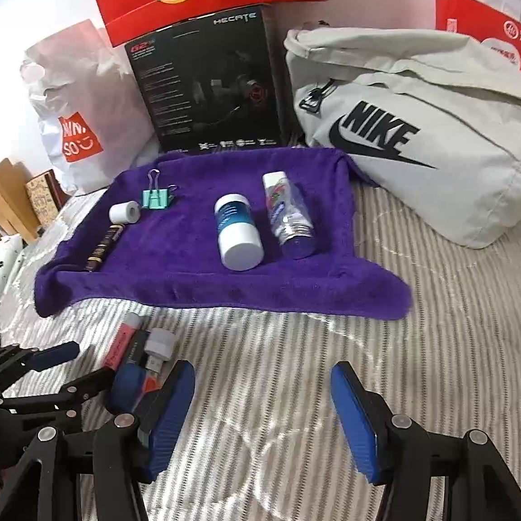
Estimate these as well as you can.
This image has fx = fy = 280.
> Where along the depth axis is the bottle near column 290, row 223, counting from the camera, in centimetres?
23.5cm
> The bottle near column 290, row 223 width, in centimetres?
3.6cm
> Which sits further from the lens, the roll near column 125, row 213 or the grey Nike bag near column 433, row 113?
the roll
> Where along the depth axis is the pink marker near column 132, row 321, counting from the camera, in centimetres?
23.5cm
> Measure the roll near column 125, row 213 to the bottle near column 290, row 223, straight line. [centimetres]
21.5cm
